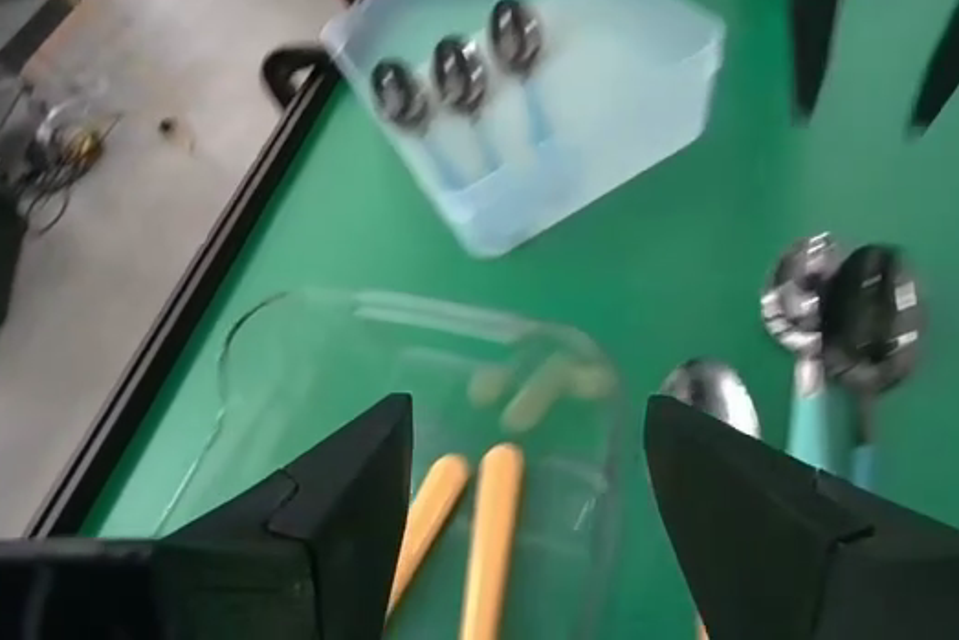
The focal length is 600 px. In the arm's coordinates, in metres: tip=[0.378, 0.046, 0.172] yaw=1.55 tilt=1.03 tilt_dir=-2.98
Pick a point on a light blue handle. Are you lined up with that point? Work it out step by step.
Light blue handle: at (864, 453)
Where the gripper would land if lowered vertically: (623, 610)
Gap right in the picture ≈ 0.106 m
Gap up in the picture ≈ 0.051 m
Picture right, in the arm's axes = (cos(yaw), sin(yaw)) = (cos(1.55), sin(1.55)) = (0.021, 1.000)
Picture up, in the arm's axes = (-sin(yaw), cos(yaw)) = (-1.000, 0.021)
Move = gap right × picture right + gap up × picture up = 0.106 × (0.021, 1.000) + 0.051 × (-1.000, 0.021) = (-0.049, 0.107) m
Target = tip + move = (0.378, 0.046) + (-0.049, 0.107) = (0.329, 0.153) m
Length of the move = √((-0.049)² + 0.107²) = 0.118 m
Lined up (within 0.02 m)? 0.118 ≥ 0.02, so no
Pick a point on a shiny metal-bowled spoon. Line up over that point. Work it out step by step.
Shiny metal-bowled spoon: at (791, 299)
Where the gripper would land if lowered vertically: (623, 610)
Gap right in the picture ≈ 0.097 m
Gap up in the picture ≈ 0.123 m
Picture right, in the arm's axes = (cos(yaw), sin(yaw)) = (cos(1.55), sin(1.55)) = (0.021, 1.000)
Picture up, in the arm's axes = (-sin(yaw), cos(yaw)) = (-1.000, 0.021)
Move = gap right × picture right + gap up × picture up = 0.097 × (0.021, 1.000) + 0.123 × (-1.000, 0.021) = (-0.121, 0.100) m
Target = tip + move = (0.378, 0.046) + (-0.121, 0.100) = (0.257, 0.146) m
Length of the move = √((-0.121)² + 0.100²) = 0.157 m
Already lined up (within 0.02 m)? 0.157 ≥ 0.02, so no
